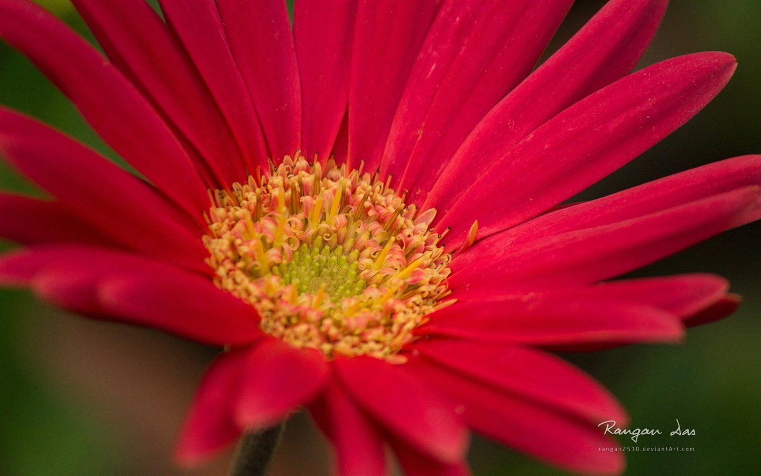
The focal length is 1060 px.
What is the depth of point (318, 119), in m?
0.115
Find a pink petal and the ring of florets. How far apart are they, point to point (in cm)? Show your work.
Pink petal: pixel (588, 142), depth: about 10.4 cm
Ring of florets: pixel (328, 259), depth: about 11.2 cm
Gap across the image: about 2.8 cm
Depth gap = 11.2 - 10.4 = 0.8 cm
Total distance = sqrt(gap across the image^2 + depth gap^2) = sqrt(2.8^2 + 0.8^2) = 2.9 cm
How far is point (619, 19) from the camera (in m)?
0.104
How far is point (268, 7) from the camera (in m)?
0.106
